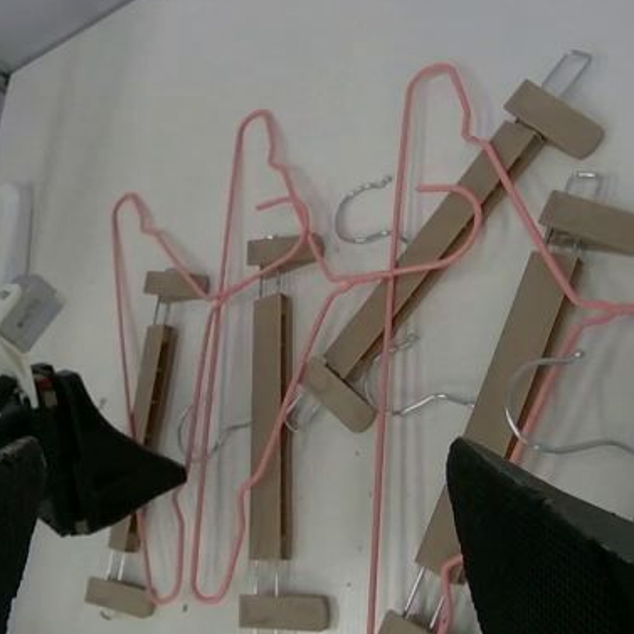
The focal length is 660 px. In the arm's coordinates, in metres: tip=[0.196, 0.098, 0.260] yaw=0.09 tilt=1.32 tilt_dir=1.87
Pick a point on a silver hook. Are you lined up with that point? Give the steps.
Silver hook: at (530, 367)
Where the gripper would land if it went straight down: (559, 538)
Gap right in the picture ≈ 0.004 m
Gap up in the picture ≈ 0.087 m
Picture right, in the arm's axes = (cos(yaw), sin(yaw)) = (cos(0.09), sin(0.09)) = (0.996, 0.090)
Picture up, in the arm's axes = (-sin(yaw), cos(yaw)) = (-0.090, 0.996)
Move = gap right × picture right + gap up × picture up = 0.004 × (0.996, 0.090) + 0.087 × (-0.090, 0.996) = (-0.004, 0.087) m
Target = tip + move = (0.196, 0.098) + (-0.004, 0.087) = (0.192, 0.185) m
Distance to move = √((-0.004)² + 0.087²) = 0.087 m
Lined up (within 0.02 m)? 0.087 ≥ 0.02, so no
